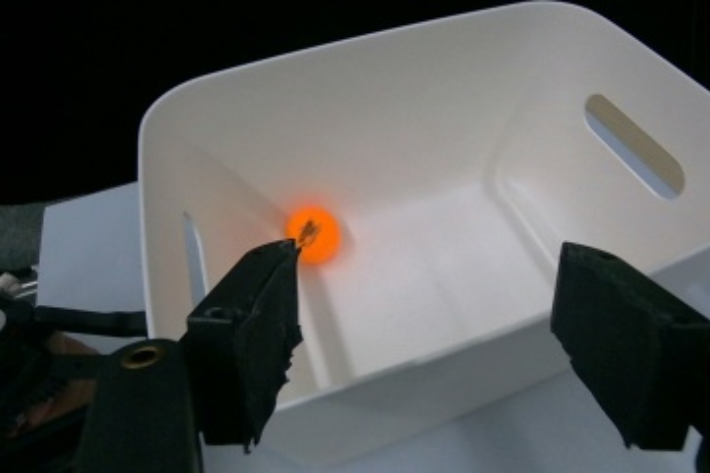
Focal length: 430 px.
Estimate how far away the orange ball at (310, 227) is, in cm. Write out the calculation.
Real size ≈ 4.1 cm
Endpoints: (300, 209), (328, 257)
Apparent size = √((328 - 300)² + (257 - 209)²) = 56 px
Distance from the camera = focal length × real size / apparent size = 430 × 4.1 / 56 = 31.5 cm
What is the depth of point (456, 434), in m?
0.256
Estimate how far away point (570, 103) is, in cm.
28.6
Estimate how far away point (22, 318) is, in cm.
19.0
